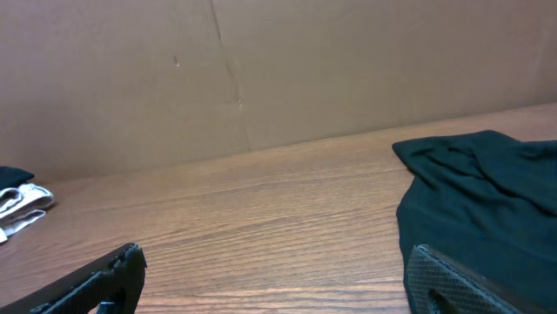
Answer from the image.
Q1. Estimate the straight-line distance from the gripper tips to the black garment at (476,210). Tell me briefly.
A1. Looks like 33.9 cm.

